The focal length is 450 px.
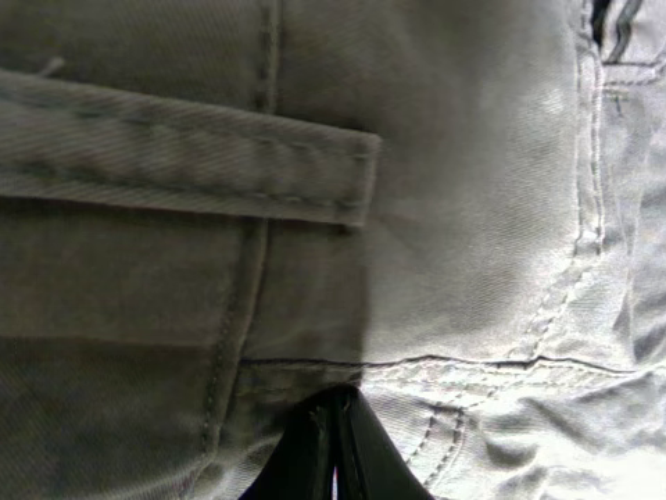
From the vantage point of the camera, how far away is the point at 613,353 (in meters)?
0.118

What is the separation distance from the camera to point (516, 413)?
124 millimetres

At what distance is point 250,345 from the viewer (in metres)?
0.070

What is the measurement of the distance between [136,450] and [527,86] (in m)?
0.084

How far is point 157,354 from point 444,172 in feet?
0.167

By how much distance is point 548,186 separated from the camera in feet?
0.258

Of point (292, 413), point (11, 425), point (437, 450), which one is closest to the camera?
point (11, 425)

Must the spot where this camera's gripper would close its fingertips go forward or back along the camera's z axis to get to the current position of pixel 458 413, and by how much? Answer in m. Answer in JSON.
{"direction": "forward", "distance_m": 0.018}

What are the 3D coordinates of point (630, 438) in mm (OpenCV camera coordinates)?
(103, 65, 154)

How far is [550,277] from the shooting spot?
8.8 cm

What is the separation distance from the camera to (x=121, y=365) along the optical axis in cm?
6.5

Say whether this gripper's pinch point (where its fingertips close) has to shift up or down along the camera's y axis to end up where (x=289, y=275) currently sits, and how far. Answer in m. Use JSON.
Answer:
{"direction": "up", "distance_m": 0.030}

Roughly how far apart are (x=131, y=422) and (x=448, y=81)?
69 mm

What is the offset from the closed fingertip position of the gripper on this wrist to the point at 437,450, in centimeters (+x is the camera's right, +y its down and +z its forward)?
(2.7, 1.6, 1.6)

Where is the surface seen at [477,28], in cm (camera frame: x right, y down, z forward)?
(2.1, -3.2, 6.5)

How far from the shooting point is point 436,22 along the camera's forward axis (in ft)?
0.207

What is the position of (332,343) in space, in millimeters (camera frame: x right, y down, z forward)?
(0, 16, 79)

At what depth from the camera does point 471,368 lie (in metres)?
0.101

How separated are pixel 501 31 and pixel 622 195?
1.92 inches

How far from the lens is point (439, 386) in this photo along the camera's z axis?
4.04 inches

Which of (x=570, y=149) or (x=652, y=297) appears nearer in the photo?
(x=570, y=149)

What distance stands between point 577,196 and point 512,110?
2.5cm

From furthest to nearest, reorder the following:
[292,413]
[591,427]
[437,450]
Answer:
[591,427] → [437,450] → [292,413]

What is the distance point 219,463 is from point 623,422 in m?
0.135

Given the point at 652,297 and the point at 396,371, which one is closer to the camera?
the point at 396,371

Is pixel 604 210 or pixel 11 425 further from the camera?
pixel 604 210

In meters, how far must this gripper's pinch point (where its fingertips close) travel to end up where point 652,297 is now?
0.092
